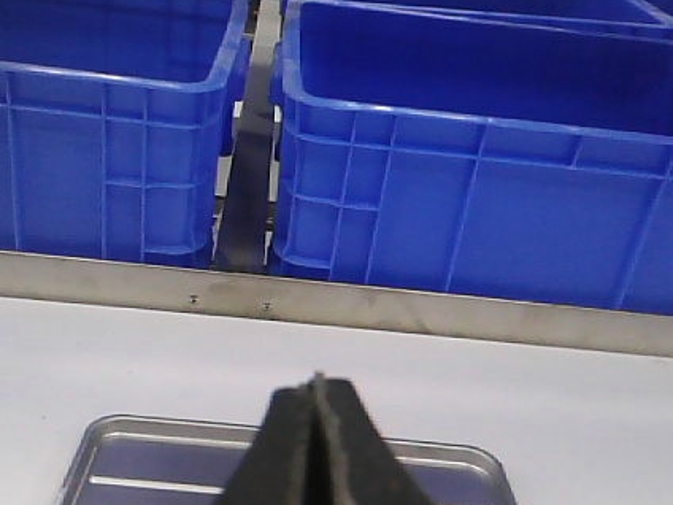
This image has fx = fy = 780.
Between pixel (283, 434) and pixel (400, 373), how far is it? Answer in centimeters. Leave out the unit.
46.8
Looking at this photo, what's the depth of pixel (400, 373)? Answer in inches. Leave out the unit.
21.9
